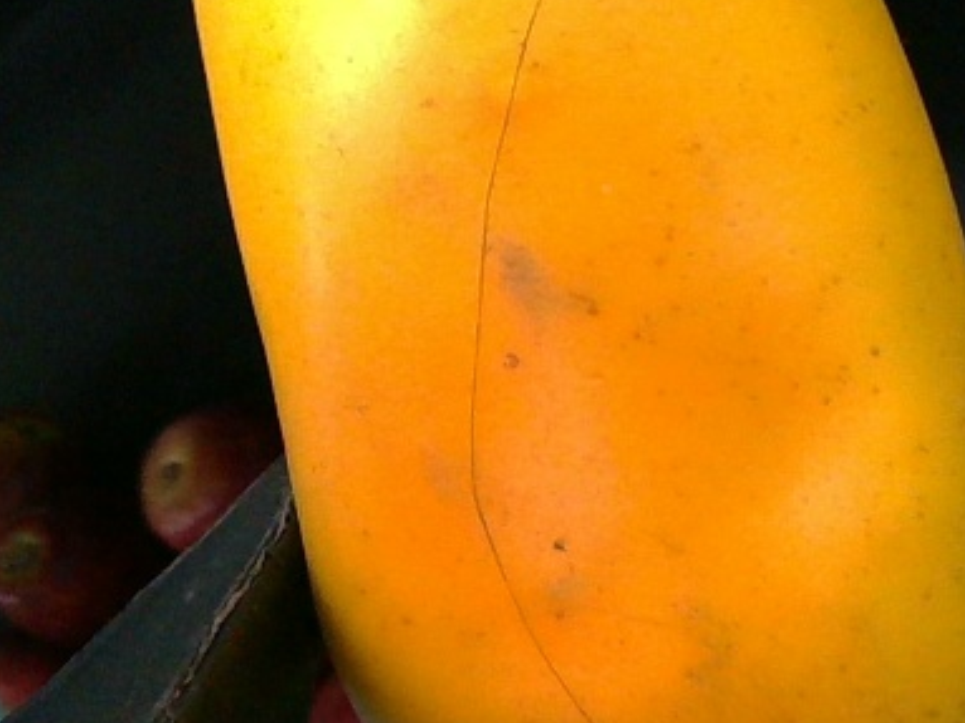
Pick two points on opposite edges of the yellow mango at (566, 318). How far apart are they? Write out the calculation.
True span: about 5.4 cm
Edge pixels: (273, 381), (960, 234)
Span in pixels = sqrt((960 - 273)^2 + (381 - 234)^2) = 703 px
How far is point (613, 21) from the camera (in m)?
0.069
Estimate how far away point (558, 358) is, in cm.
6.9
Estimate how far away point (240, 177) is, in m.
0.077
